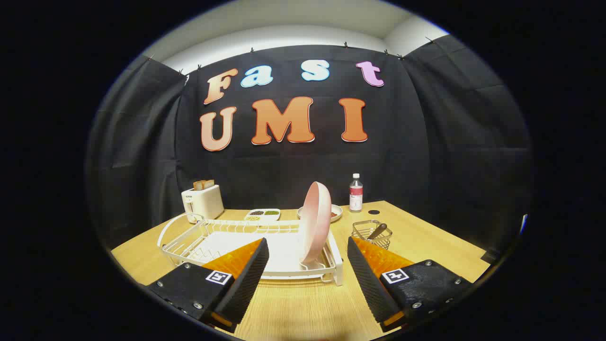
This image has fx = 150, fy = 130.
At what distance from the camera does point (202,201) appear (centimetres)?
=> 50.9 cm
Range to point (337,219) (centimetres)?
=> 61.5 cm
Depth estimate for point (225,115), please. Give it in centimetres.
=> 78.2 cm
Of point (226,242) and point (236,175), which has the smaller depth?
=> Point (226,242)
